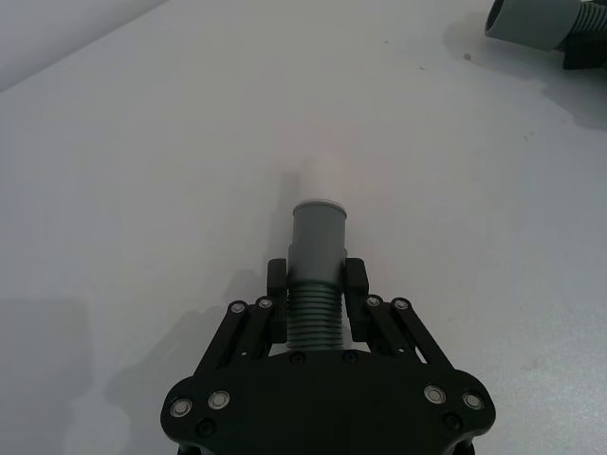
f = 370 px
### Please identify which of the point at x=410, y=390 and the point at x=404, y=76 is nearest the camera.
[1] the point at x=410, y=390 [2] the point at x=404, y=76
[1]

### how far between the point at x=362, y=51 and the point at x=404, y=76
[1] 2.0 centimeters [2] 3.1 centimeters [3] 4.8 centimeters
[2]

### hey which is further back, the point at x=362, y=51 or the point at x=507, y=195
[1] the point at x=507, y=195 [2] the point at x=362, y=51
[2]

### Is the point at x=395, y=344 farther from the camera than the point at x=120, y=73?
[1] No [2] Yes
[1]

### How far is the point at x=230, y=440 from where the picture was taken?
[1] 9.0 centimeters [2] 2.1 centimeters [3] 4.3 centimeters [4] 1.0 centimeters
[1]

